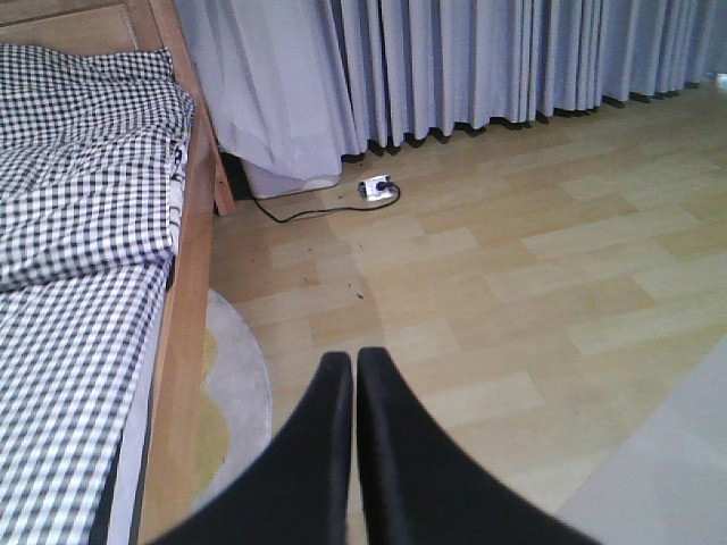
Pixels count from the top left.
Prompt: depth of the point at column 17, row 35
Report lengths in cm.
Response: 160.0 centimeters

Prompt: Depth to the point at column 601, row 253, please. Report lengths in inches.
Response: 62.9 inches

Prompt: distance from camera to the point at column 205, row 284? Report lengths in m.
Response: 1.271 meters

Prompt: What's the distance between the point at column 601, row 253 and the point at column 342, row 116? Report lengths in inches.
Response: 41.3 inches

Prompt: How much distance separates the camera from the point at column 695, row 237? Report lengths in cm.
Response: 160.2 centimeters

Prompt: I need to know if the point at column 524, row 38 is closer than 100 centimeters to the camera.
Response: No

